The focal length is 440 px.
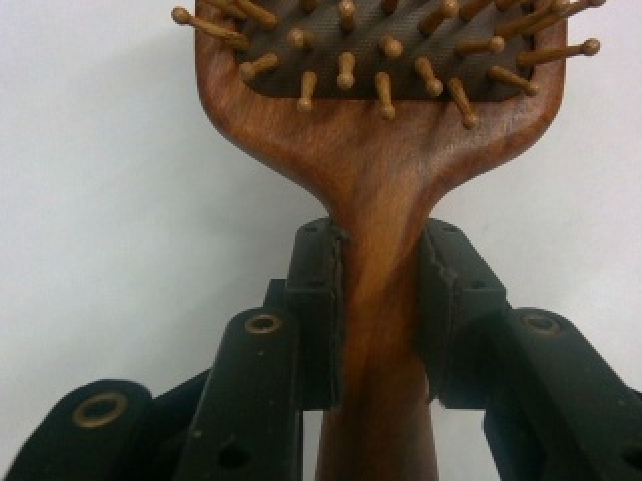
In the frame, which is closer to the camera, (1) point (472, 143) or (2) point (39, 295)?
(1) point (472, 143)

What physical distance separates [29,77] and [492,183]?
0.230 m

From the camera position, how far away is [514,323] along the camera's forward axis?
68 mm

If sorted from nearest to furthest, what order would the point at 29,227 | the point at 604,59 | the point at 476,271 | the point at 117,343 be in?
1. the point at 476,271
2. the point at 117,343
3. the point at 29,227
4. the point at 604,59

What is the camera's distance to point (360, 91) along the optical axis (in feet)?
0.275

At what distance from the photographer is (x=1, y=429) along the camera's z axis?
16.0 centimetres

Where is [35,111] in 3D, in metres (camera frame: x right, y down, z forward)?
(-0.137, -0.062, 0.213)

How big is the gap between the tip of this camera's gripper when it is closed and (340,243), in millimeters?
28

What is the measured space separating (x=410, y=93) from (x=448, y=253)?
3.2cm

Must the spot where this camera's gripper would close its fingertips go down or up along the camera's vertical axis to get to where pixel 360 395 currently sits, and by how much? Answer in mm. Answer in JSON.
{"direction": "down", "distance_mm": 22}

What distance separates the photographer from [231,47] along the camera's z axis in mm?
83

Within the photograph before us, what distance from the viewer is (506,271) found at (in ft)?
0.568

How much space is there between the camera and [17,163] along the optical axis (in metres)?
0.202

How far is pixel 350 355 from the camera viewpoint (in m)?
0.086

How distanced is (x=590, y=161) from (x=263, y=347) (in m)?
0.188

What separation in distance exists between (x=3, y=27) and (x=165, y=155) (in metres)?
0.127

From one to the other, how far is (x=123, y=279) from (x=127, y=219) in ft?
0.089

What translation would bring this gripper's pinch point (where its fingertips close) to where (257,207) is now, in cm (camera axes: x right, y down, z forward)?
(-4.0, -2.2, 7.6)

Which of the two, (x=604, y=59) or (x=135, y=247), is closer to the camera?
(x=135, y=247)

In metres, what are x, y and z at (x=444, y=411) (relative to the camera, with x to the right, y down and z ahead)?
(0.045, 0.062, 0.155)

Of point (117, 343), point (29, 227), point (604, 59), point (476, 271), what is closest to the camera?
point (476, 271)

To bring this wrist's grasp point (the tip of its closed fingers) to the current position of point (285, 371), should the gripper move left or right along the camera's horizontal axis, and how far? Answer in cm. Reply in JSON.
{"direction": "left", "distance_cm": 1.8}

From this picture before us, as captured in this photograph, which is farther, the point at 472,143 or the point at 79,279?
the point at 79,279

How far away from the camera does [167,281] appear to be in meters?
0.178

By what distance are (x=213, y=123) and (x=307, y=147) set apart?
0.065ft

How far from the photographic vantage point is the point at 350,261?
8.6cm

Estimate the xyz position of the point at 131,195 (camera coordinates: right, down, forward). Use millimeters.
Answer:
(-83, -20, 193)
